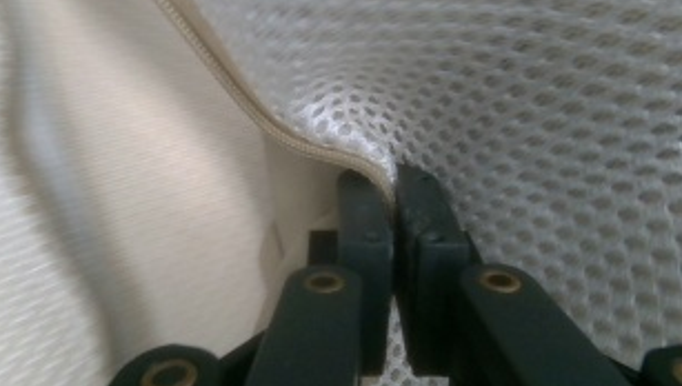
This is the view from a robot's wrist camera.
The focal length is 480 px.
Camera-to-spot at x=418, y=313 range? approx. 7.7 centimetres
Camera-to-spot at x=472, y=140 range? approx. 9.6 centimetres
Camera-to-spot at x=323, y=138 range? approx. 9.7 centimetres
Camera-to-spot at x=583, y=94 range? approx. 8.3 centimetres
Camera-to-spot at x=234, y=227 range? approx. 13.4 centimetres
